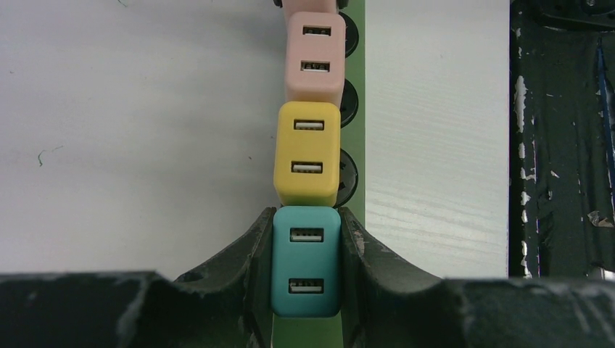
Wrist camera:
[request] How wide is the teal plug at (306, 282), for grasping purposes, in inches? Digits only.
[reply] 0.9
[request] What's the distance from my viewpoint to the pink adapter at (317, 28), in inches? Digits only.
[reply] 5.6
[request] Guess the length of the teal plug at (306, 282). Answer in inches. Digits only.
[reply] 1.5
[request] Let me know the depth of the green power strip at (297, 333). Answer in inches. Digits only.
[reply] 5.7
